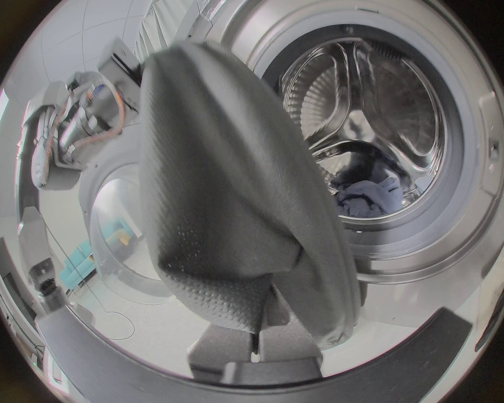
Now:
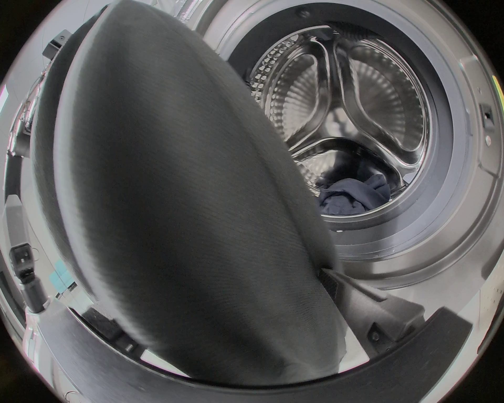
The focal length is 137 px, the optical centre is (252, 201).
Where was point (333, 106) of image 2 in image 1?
[352, 109]
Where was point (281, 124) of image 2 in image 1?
[299, 122]
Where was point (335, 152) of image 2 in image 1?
[352, 153]
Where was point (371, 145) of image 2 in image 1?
[385, 147]
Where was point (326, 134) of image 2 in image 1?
[344, 137]
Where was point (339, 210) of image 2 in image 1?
[358, 212]
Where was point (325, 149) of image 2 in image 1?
[342, 150]
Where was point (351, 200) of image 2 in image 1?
[369, 203]
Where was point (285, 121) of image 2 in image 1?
[303, 119]
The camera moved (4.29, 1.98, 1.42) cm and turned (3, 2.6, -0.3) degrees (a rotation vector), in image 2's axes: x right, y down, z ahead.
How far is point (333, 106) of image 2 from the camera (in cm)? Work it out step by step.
Match in image 1: (352, 109)
Lens distortion: too large to triangulate
Estimated depth: about 28.4 cm
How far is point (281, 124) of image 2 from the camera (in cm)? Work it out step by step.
Match in image 1: (299, 122)
Lens distortion: too large to triangulate
Estimated depth: about 41.6 cm
